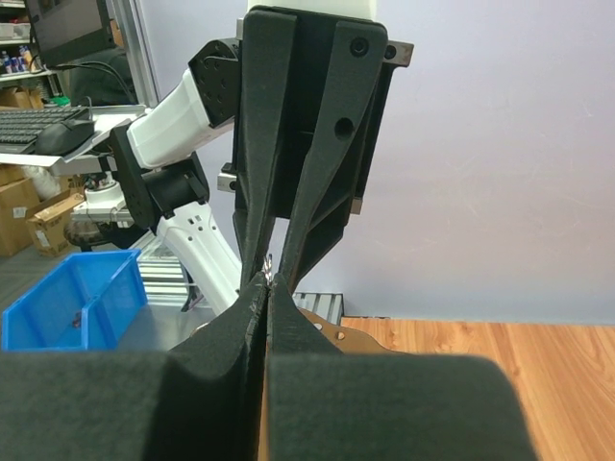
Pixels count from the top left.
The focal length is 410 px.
<question>Along the viewing direction, how far away is the keyboard located at column 2, row 130?</question>
<answer>I'd say 0.665 metres.</answer>
<question>So how far is the blue parts bin located at column 74, row 298 from pixel column 36, row 204?</question>
<answer>~3.099 metres</answer>
<question>Report the depth value at the blue parts bin located at column 74, row 298.</question>
<answer>The blue parts bin located at column 74, row 298 sits about 0.799 metres away.</answer>
<question>From this vantage point, how far off is pixel column 24, row 273?</question>
<answer>I'd say 2.824 metres.</answer>
<question>Tell me the distance between the camera and pixel column 36, row 204.</question>
<answer>Looks like 3.301 metres.</answer>
<question>Checking: how far is pixel column 96, row 156 from my camera right now?</question>
<answer>Depth: 0.728 metres.</answer>
